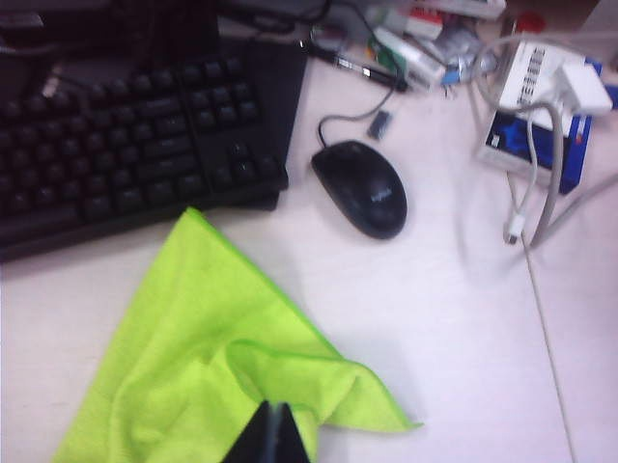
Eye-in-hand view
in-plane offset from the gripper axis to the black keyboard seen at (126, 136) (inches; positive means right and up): (-6.0, -1.1)
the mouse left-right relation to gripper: right
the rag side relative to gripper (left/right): left
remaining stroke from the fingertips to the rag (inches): 6.3
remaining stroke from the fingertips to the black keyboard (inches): 11.6
